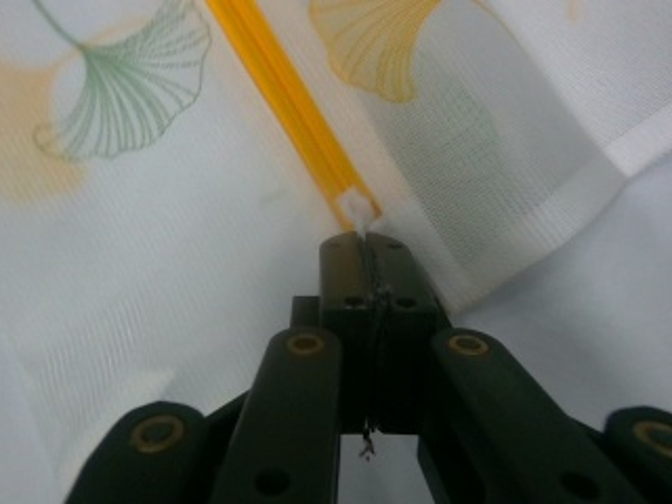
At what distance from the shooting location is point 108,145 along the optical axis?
12.9cm

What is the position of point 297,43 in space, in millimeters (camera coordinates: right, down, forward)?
(-11, -60, 130)

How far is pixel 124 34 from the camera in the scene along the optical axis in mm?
126

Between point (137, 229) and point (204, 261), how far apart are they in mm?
25

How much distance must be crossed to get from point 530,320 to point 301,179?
0.232ft

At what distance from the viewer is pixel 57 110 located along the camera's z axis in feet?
0.419

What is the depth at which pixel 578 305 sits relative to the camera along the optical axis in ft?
0.405

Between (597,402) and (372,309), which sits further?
(597,402)

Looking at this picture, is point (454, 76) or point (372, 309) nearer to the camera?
point (372, 309)

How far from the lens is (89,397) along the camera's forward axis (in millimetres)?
112

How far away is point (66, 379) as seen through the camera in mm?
115

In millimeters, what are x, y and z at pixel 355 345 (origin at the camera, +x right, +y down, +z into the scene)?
(3, 16, 77)

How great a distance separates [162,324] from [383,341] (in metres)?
0.061

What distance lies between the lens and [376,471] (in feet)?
0.339

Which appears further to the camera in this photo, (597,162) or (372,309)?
(597,162)

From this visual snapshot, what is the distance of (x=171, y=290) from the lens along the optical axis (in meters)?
0.125

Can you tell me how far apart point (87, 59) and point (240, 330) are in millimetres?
90

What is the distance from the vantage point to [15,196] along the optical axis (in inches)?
5.09

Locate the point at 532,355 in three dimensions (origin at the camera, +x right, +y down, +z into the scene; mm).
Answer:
(51, 27, 122)

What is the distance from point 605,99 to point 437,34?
0.163ft

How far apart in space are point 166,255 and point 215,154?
0.033 metres
